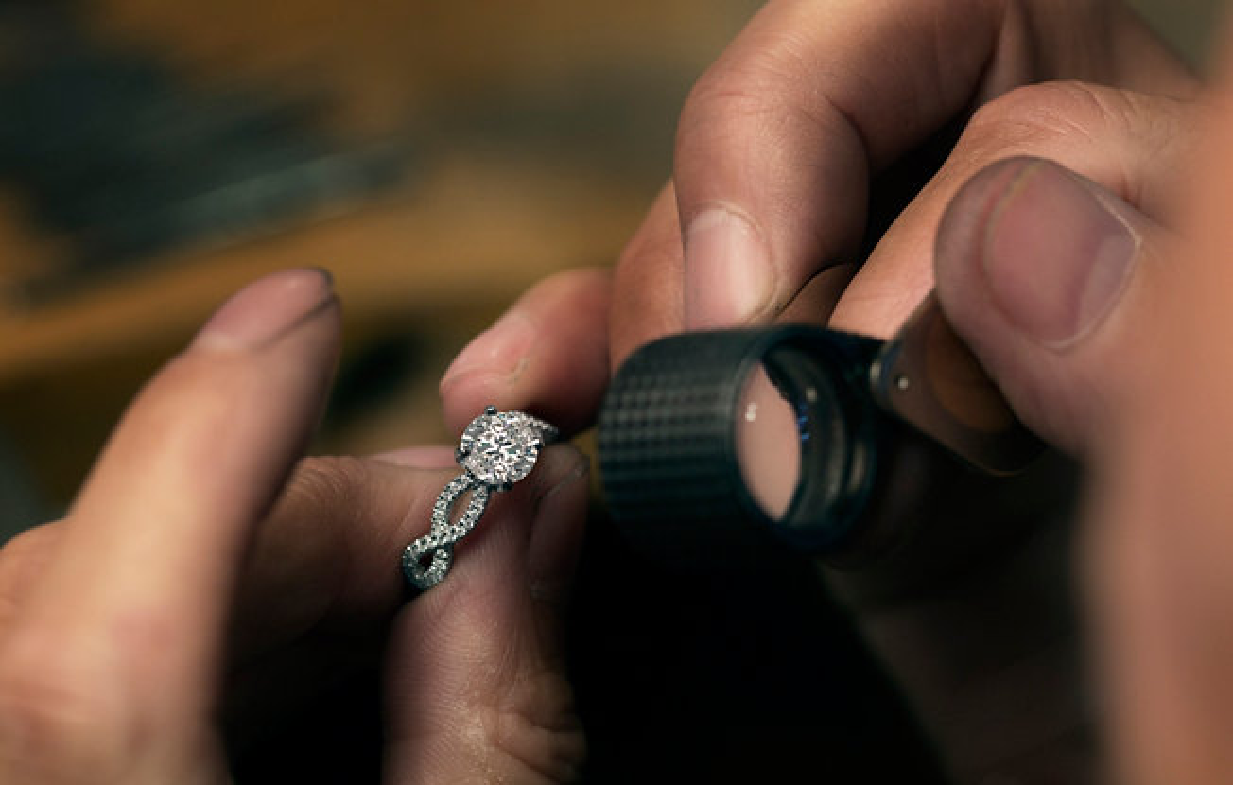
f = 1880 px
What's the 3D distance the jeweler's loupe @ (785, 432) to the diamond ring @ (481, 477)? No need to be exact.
4 cm

